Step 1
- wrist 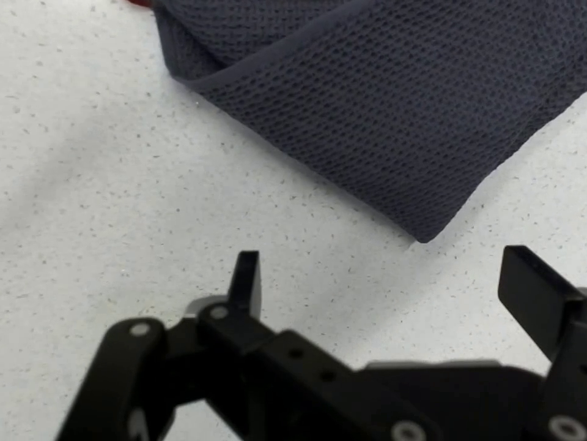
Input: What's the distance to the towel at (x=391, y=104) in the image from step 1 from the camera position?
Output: ~10.2 inches
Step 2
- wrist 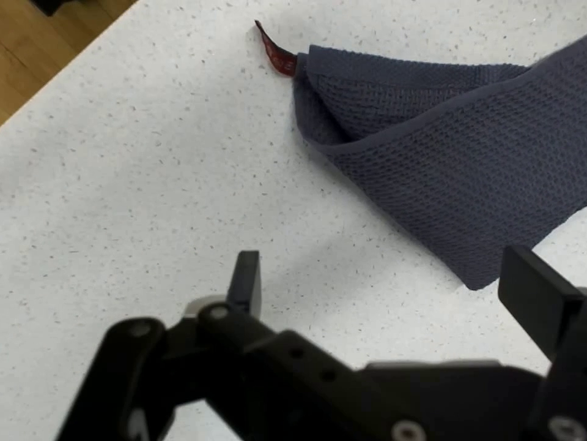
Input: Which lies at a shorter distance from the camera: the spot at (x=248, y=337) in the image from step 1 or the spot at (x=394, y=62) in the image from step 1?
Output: the spot at (x=248, y=337) in the image from step 1
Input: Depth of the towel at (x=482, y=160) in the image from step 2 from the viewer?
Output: ~12.3 inches
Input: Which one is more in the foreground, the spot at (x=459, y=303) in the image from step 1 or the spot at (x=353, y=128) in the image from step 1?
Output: the spot at (x=353, y=128) in the image from step 1
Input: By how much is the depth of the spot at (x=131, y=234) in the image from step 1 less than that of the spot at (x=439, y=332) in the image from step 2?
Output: 4.0 inches
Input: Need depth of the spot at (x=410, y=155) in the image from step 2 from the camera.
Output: ~11.4 inches
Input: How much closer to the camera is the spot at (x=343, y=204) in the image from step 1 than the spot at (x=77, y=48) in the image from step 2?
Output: 28.8 inches
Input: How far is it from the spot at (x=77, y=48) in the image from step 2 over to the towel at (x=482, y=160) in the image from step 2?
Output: ~40.7 inches
